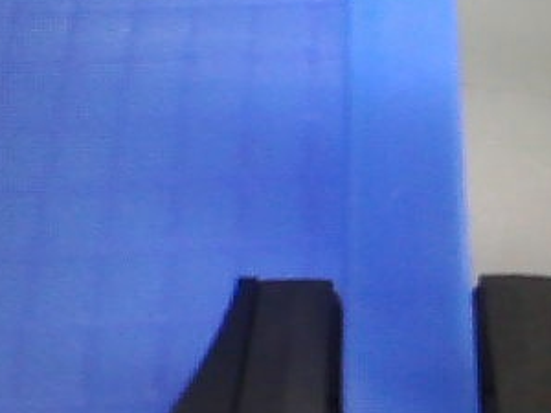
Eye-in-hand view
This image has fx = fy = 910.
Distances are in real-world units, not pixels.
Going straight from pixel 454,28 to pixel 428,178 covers 3.3 cm.
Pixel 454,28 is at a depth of 15.8 cm.
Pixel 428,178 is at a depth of 14.1 cm.
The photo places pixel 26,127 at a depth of 31.3 cm.
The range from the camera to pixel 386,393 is 11.4 cm.
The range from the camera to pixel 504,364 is 10.3 cm.
